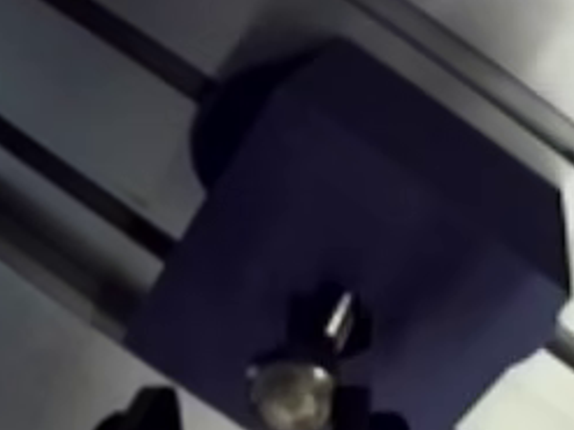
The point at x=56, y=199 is 0.000 metres above the table.
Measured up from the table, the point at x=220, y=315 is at 0.069 metres.
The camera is 0.239 metres above the table.
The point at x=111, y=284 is 0.000 metres above the table.
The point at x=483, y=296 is 0.070 metres above the table.
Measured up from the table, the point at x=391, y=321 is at 0.069 metres.
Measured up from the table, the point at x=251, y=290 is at 0.069 metres.
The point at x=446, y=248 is 0.069 metres above the table.
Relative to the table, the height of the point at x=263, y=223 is 0.069 metres.
